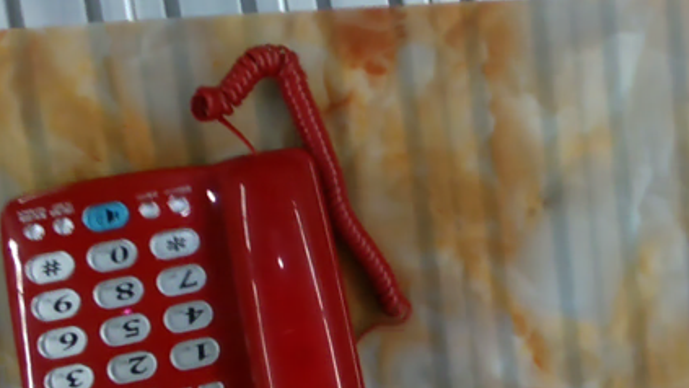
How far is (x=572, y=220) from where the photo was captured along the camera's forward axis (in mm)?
420

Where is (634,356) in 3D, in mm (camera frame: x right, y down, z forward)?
(173, 96, 425)

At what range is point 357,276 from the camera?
1.342ft

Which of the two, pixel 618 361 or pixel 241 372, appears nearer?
pixel 241 372

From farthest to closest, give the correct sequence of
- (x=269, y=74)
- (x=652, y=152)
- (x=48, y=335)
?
(x=652, y=152) → (x=269, y=74) → (x=48, y=335)

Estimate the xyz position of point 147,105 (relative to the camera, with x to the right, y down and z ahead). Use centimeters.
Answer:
(-10.4, -4.7, 40.2)

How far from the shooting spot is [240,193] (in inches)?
14.89

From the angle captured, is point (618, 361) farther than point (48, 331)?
Yes

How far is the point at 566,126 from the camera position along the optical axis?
0.417 m

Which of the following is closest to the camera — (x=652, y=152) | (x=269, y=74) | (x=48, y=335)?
(x=48, y=335)

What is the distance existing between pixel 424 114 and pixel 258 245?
119mm

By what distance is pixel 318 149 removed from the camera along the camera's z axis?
0.395 meters

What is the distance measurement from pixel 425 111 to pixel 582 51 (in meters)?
0.096

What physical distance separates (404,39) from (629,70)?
0.431ft

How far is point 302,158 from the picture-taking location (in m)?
0.387

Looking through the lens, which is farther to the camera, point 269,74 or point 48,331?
point 269,74

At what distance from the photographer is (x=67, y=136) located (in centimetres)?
40.0

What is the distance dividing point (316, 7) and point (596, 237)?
206 millimetres

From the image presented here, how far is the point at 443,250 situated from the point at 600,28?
0.154m

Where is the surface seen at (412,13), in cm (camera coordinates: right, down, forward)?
(3.8, -9.9, 40.9)

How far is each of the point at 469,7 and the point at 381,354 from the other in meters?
0.201

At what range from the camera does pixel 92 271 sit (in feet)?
1.209

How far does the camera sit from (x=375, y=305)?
0.411m
